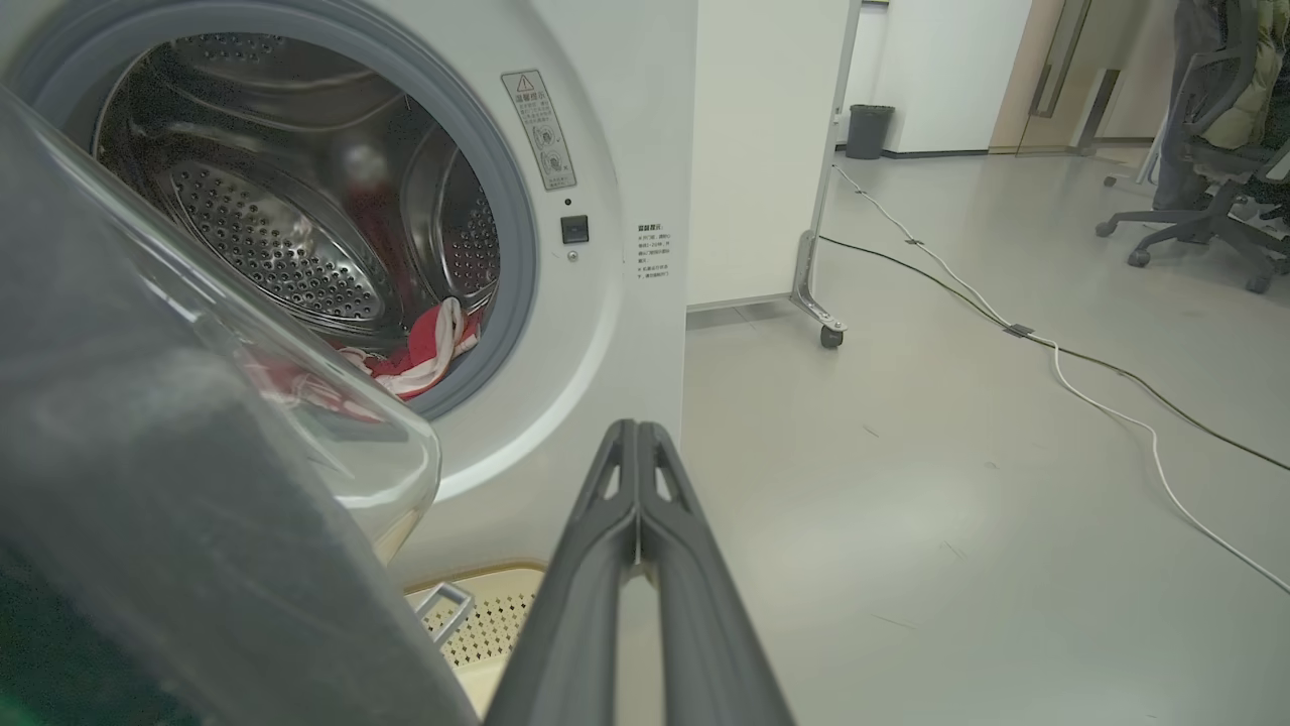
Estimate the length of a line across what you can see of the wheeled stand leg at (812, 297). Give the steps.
Actual span ≈ 24.0 cm
Opposite edges: (798, 251), (829, 348)
Span in the image = √((829 - 798)² + (348 - 251)²) = 102 px
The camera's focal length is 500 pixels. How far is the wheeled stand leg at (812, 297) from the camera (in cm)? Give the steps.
Depth = focal length · actual span / span in the image = 500 · 24.0 / 102 = 117.6 cm
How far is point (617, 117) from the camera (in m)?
0.335
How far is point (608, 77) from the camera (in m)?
0.320
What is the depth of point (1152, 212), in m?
1.927
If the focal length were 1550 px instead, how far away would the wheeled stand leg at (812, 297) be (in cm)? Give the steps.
Depth = focal length · actual span / span in the image = 1550 · 24.0 / 102 = 364.7 cm
